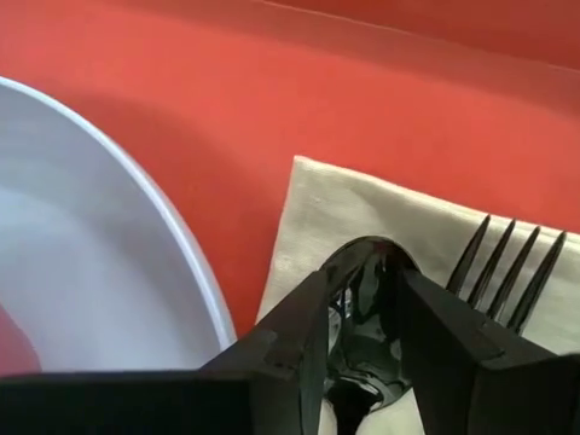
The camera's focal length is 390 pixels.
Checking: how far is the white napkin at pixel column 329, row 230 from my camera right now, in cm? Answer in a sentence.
The depth of the white napkin at pixel column 329, row 230 is 12.4 cm.
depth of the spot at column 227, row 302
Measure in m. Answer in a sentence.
From the lens, the spot at column 227, row 302 is about 0.150 m away.
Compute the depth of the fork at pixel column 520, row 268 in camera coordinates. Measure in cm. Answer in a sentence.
From the viewpoint of this photo, the fork at pixel column 520, row 268 is 10.9 cm away.
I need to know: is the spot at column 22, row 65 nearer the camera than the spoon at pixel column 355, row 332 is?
No.
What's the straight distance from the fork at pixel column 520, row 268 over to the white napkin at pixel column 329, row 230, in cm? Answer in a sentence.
In the real scene, the fork at pixel column 520, row 268 and the white napkin at pixel column 329, row 230 are separated by 5.8 cm, point to point.
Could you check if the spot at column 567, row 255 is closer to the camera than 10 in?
Yes.
